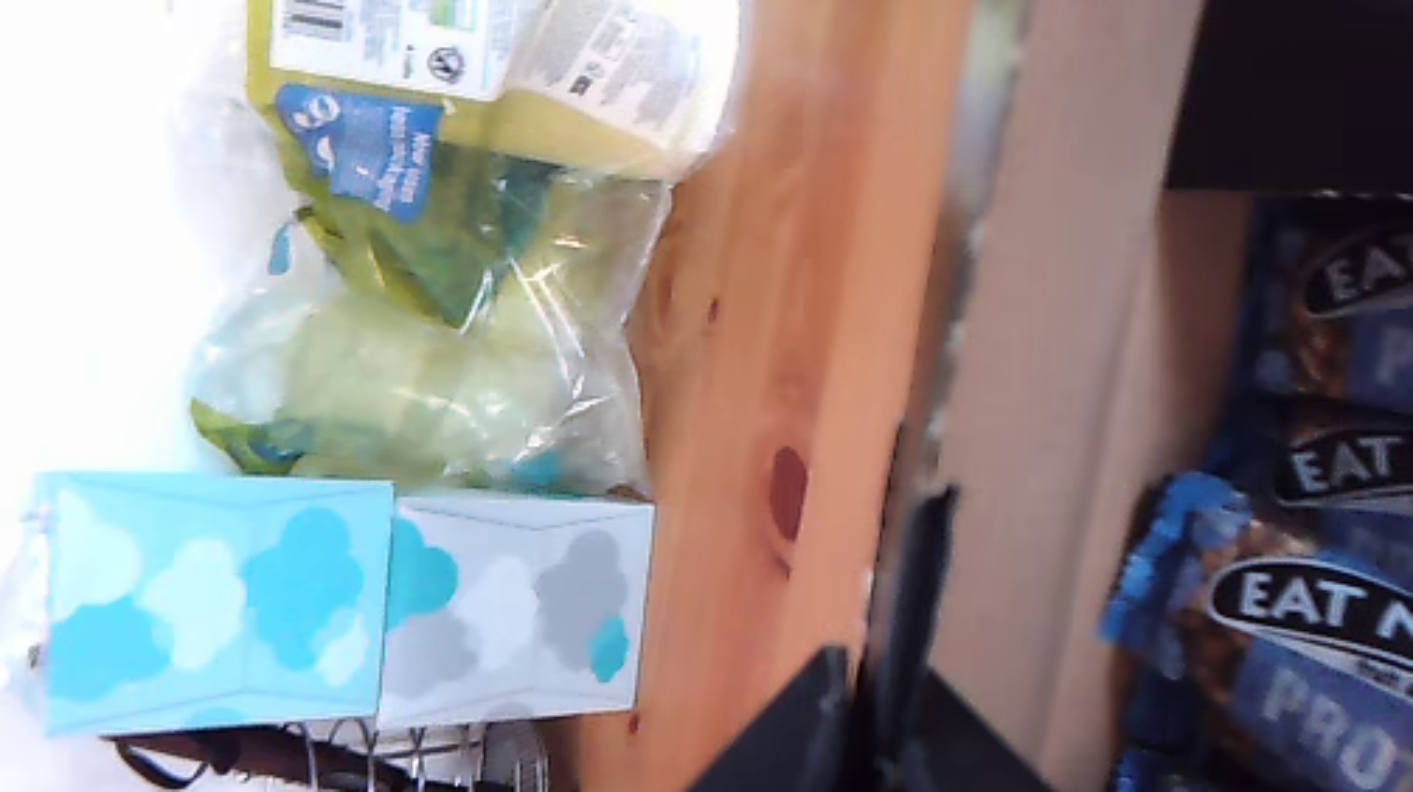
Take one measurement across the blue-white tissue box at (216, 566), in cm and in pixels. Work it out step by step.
Actual size ≈ 9.7 cm
Edges: (216, 478), (216, 726)
Size in pixels = 726 − 478 = 248 px
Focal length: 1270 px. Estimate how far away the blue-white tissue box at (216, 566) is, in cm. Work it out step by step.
Depth = focal length × actual size / size in pixels = 1270 × 9.7 / 248 = 49.7 cm
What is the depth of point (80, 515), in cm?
49.0
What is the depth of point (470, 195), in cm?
52.5
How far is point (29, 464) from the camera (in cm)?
56.6
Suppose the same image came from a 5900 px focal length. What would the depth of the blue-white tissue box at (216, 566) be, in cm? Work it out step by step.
Depth = focal length × actual size / size in pixels = 5900 × 9.7 / 248 = 230.8 cm
